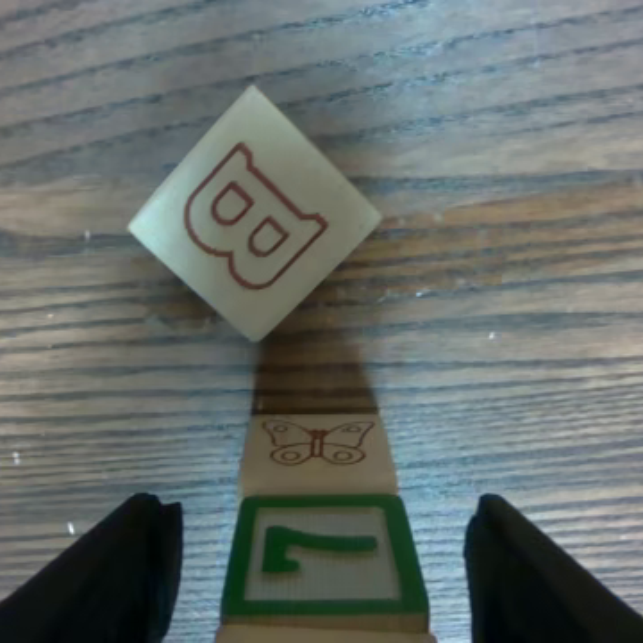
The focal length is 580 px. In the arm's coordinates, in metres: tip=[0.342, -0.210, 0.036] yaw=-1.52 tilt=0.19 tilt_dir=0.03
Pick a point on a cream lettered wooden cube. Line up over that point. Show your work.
Cream lettered wooden cube: pixel (256, 217)
Spot straight below the gripper: (298, 527)
Gap right in the picture: about -0.007 m
Gap up in the picture: about 0.049 m
Picture right, in the arm's axes = (cos(yaw), sin(yaw)) = (cos(-1.52), sin(-1.52)) = (0.051, -0.999)
Picture up, in the arm's axes = (-sin(yaw), cos(yaw)) = (0.999, 0.051)
Move = gap right * picture right + gap up * picture up = -0.007 * (0.051, -0.999) + 0.049 * (0.999, 0.051) = (0.049, 0.009) m
New position = tip + move = (0.342, -0.210) + (0.049, 0.009) = (0.391, -0.201) m
Length of the move = sqrt(0.049^2 + 0.009^2) = 0.050 m
Lined up to begin with (within 0.02 m)? 0.050 >= 0.02, so no
